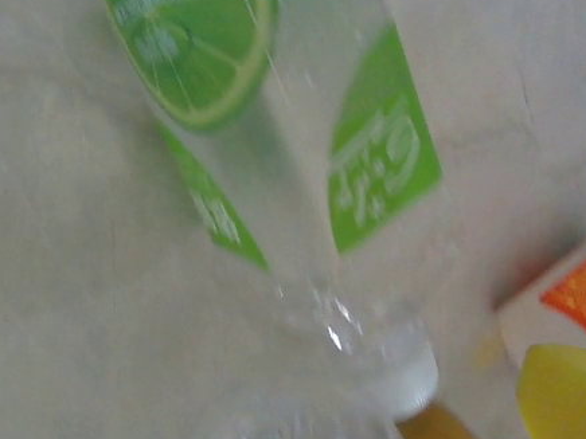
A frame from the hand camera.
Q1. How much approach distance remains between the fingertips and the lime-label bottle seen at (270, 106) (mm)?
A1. 32mm.

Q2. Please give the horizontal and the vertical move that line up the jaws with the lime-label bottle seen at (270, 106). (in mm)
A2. 4mm right and 39mm up.

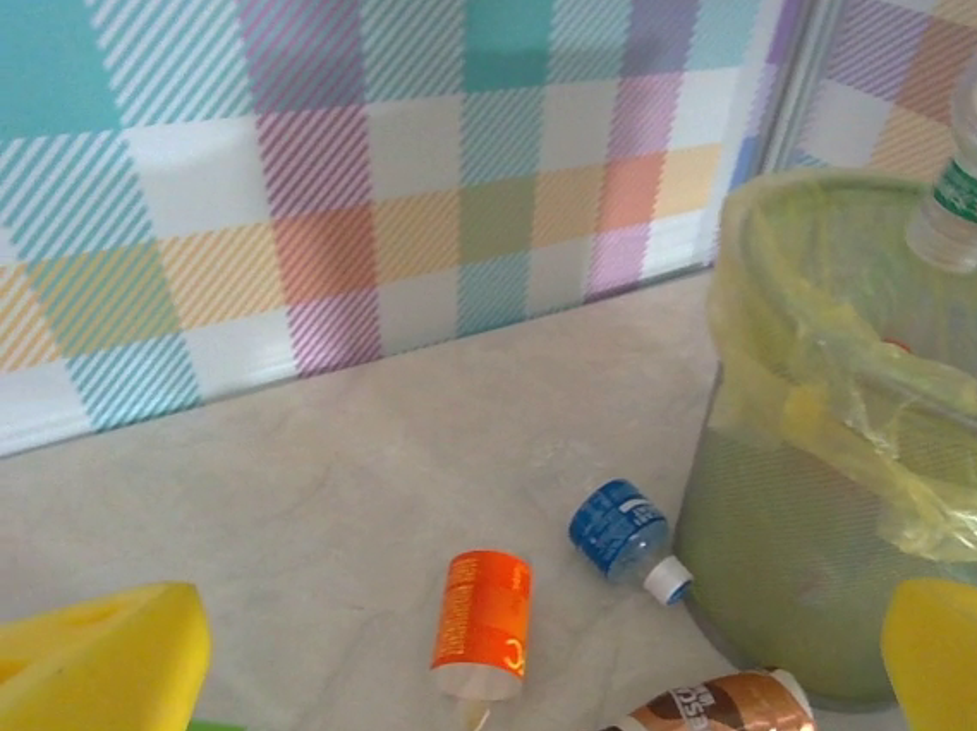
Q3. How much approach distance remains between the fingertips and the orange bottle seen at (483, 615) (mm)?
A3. 239mm.

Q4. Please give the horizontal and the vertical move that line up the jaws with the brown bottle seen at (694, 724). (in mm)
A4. 88mm right and 282mm down.

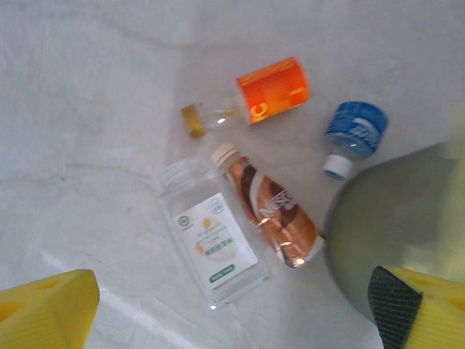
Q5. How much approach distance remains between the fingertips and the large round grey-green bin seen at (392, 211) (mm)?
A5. 133mm.

